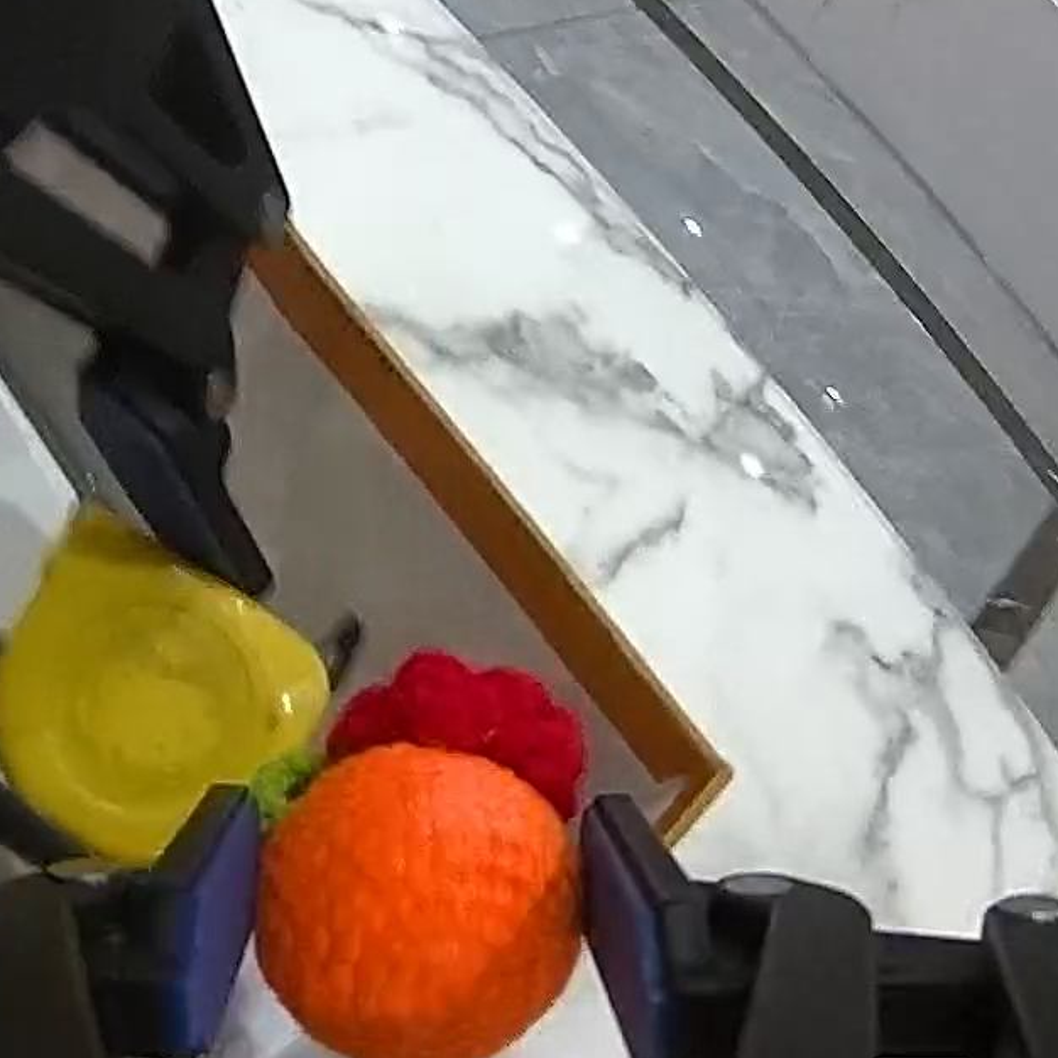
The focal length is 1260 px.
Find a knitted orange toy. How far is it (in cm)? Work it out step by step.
Position in the image: (423, 876)
Edges: (262, 859), (577, 868)
Size in pixels = sqrt((577 - 262)^2 + (868 - 859)^2) = 315 px
Real size ≈ 3.2 cm
Distance = focal length * real size / size in pixels = 1260 * 3.2 / 315 = 12.8 cm
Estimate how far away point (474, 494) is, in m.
0.214
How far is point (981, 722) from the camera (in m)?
0.413
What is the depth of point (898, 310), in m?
1.304
